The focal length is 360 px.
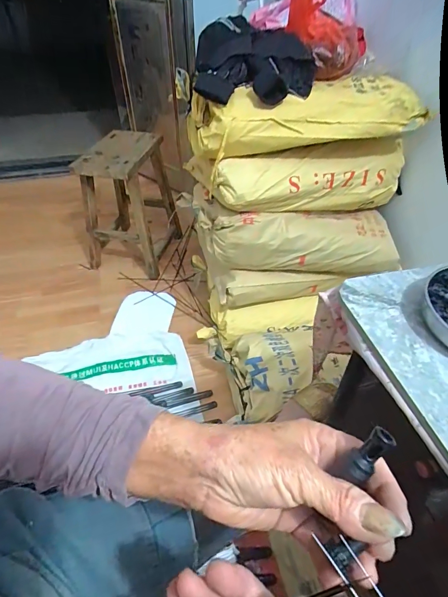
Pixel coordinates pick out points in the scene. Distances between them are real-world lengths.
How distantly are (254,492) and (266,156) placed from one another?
3.256 ft

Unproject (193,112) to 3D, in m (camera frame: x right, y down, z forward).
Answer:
(-0.083, -0.514, 0.988)

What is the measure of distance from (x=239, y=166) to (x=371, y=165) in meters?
0.44

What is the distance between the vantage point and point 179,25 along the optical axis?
2114mm

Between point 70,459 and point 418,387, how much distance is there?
29.9 centimetres

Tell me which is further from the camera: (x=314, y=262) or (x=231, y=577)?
(x=314, y=262)

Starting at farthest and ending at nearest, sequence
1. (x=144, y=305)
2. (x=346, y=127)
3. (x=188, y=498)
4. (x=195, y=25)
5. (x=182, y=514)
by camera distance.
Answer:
(x=195, y=25)
(x=144, y=305)
(x=346, y=127)
(x=182, y=514)
(x=188, y=498)

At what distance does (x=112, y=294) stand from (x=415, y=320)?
1.44 m

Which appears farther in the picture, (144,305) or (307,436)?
(144,305)

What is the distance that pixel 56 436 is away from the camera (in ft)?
0.77

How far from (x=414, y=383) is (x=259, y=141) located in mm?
822

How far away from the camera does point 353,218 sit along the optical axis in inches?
48.06

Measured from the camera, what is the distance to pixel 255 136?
3.152ft

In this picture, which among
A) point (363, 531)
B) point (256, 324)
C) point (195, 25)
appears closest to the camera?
point (363, 531)

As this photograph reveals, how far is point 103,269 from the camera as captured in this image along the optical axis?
5.751 feet

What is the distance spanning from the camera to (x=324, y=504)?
7.95 inches

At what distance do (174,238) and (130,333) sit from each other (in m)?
0.72

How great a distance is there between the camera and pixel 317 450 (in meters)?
0.23

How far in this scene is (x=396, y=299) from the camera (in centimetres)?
41.9

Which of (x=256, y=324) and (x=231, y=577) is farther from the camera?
(x=256, y=324)

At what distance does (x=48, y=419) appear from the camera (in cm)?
23.8

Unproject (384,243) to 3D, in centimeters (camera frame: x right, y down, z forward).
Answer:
(54.1, -18.7, 120.6)

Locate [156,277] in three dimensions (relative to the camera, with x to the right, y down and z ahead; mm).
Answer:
(-330, -100, 1741)
